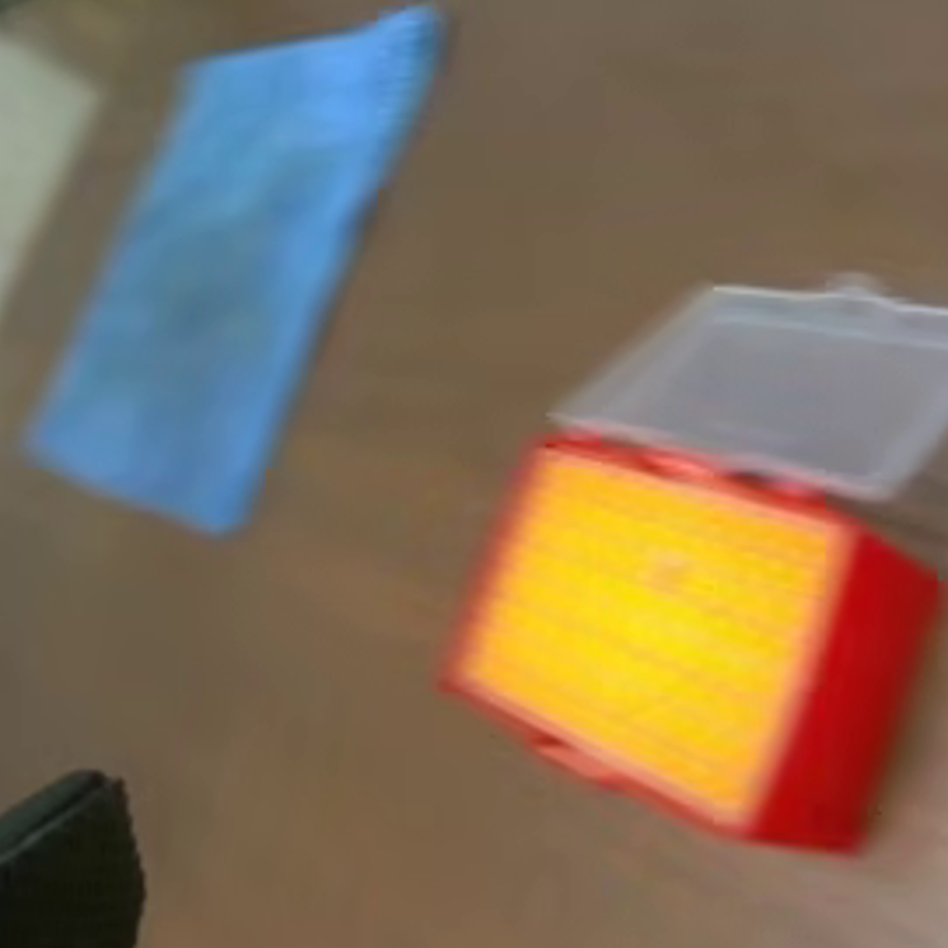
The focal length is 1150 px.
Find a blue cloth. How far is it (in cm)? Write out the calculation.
Pixel: (155, 428)
Edge pixels: (126, 500), (323, 36)
Apparent span = √((323 - 126)² + (500 - 36)²) = 504 px
Actual span ≈ 31.4 cm
Depth = focal length · actual span / apparent span = 1150 · 31.4 / 504 = 71.6 cm
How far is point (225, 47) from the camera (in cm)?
83.9
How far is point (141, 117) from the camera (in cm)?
89.6
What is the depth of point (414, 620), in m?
0.474
